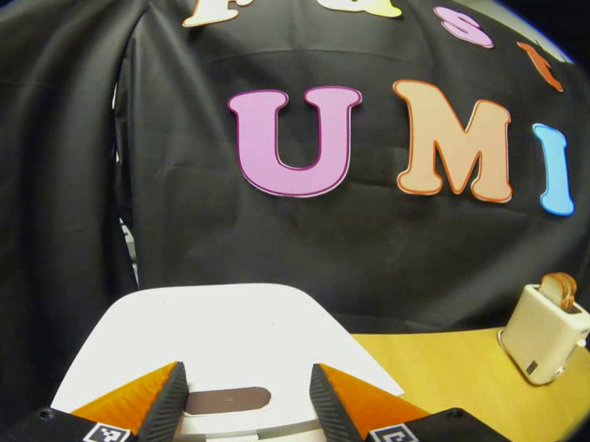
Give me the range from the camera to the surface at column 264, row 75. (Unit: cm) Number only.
55.0
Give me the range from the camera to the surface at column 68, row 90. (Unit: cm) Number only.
36.8
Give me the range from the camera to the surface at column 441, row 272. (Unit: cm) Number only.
58.8
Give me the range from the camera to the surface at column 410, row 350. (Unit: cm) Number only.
41.6
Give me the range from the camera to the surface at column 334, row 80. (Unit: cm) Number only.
52.2
